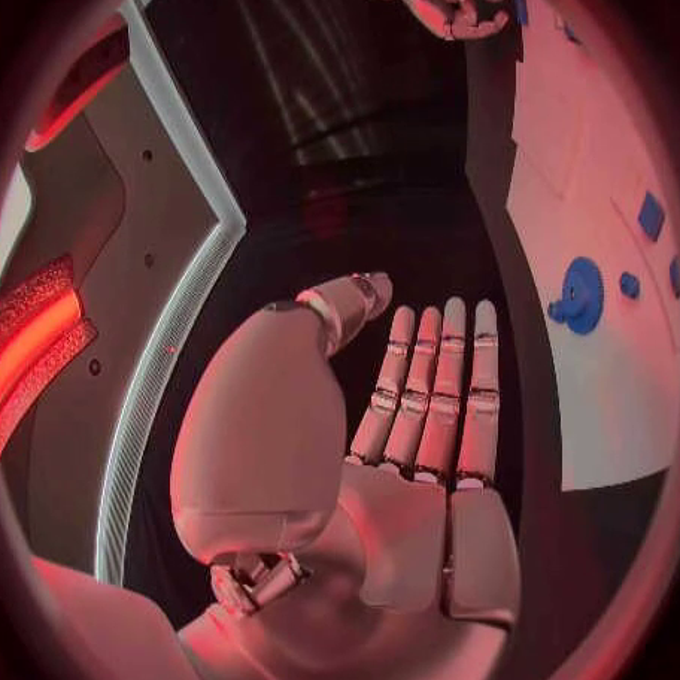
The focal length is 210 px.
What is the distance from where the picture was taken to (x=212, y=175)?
1.37m

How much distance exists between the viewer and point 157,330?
3.357 ft

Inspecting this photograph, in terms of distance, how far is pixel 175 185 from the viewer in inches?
42.48

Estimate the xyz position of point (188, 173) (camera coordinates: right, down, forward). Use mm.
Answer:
(-1229, -1098, 1164)

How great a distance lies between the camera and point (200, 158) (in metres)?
1.23

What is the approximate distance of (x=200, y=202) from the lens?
131.1cm

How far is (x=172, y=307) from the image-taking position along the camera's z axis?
112.1 cm

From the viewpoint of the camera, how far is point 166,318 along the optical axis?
108.1 centimetres

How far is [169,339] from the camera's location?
3.583 feet

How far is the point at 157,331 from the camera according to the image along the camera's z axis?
1022mm
